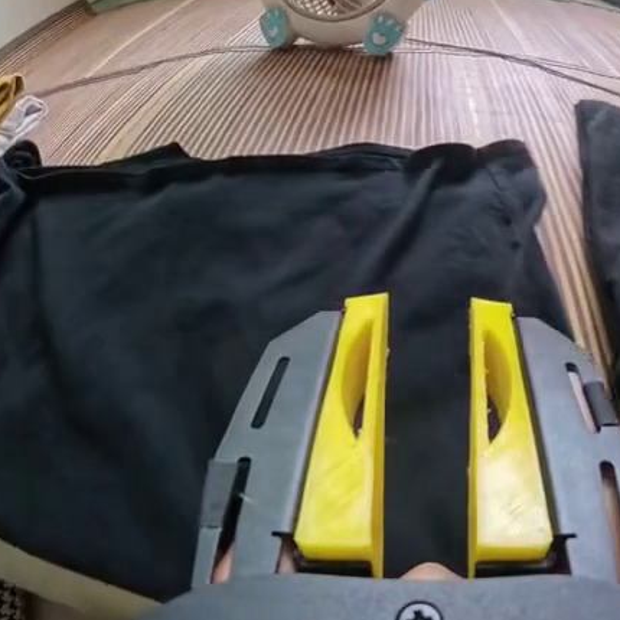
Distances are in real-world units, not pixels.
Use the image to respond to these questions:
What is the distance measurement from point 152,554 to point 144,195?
0.347 meters

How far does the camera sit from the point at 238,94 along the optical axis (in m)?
0.559

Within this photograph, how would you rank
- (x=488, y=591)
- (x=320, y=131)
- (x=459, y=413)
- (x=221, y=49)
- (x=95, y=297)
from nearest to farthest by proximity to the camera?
(x=488, y=591) → (x=459, y=413) → (x=95, y=297) → (x=320, y=131) → (x=221, y=49)

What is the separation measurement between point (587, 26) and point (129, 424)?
126.2 centimetres

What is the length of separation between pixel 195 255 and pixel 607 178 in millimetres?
388

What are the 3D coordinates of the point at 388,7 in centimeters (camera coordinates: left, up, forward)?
(-9.3, 49.1, 54.4)

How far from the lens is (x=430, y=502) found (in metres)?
0.215

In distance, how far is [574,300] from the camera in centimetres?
27.8

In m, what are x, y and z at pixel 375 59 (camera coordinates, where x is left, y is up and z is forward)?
(-0.088, 0.429, 0.612)

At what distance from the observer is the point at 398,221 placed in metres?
0.336

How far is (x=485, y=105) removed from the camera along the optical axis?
47.1cm

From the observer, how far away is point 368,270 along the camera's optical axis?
317mm

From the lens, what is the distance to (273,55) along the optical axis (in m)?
0.646

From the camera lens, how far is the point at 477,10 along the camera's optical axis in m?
0.803

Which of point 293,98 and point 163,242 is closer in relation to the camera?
point 163,242

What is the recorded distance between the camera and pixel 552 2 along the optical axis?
0.894 meters

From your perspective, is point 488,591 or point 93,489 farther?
point 93,489

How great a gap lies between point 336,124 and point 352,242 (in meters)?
0.221

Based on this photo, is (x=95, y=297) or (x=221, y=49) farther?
(x=221, y=49)

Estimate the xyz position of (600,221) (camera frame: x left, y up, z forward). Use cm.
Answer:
(-23.8, 7.8, 27.0)

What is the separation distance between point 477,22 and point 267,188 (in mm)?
749

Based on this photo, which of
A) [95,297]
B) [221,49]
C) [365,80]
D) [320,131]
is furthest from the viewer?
[221,49]

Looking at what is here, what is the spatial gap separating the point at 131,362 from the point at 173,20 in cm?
107.9
